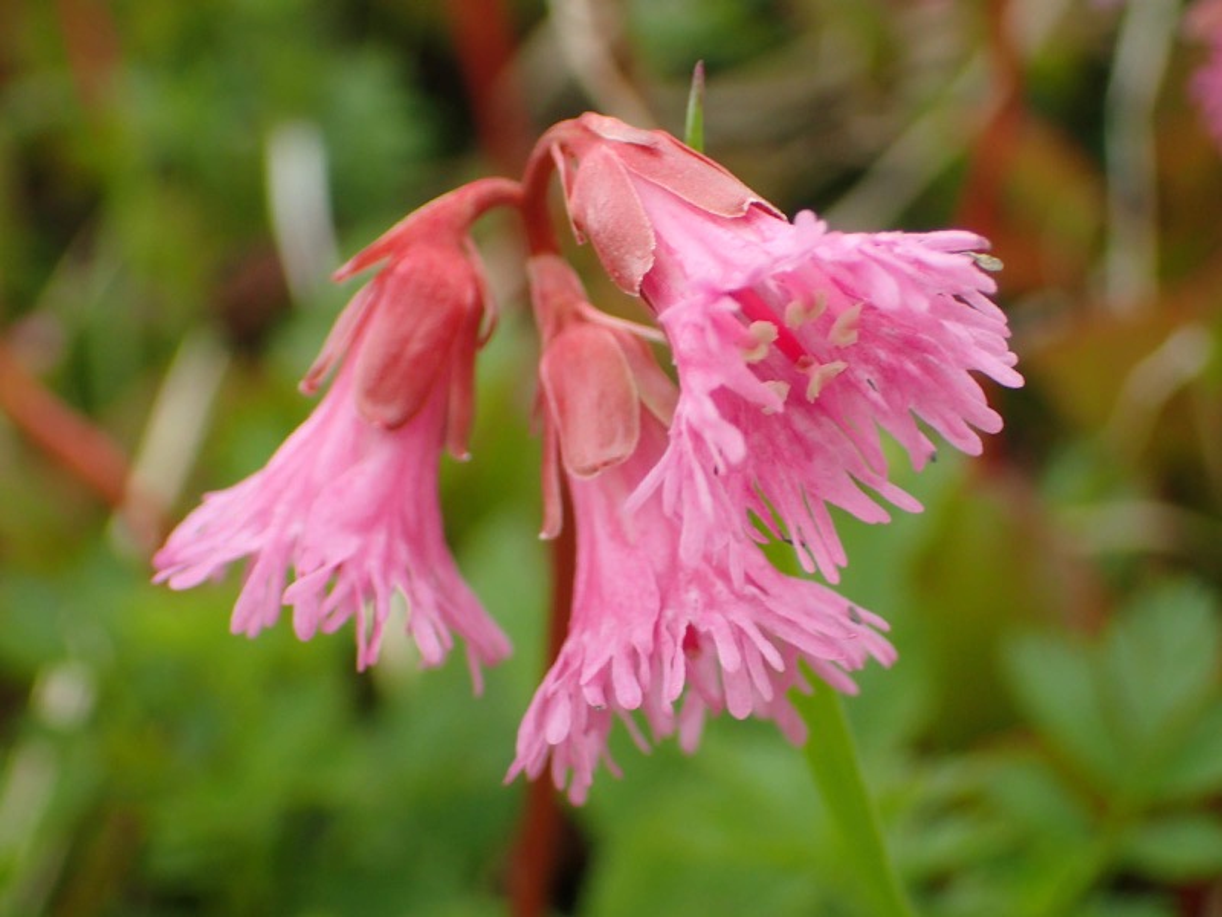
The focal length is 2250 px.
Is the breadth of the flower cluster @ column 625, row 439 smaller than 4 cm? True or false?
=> true
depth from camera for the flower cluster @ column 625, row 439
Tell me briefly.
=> It's 7.9 cm away.
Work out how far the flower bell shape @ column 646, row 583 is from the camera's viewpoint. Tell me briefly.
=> Approximately 7.7 cm.
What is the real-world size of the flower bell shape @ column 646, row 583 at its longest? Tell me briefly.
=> I make the flower bell shape @ column 646, row 583 about 1.7 cm.
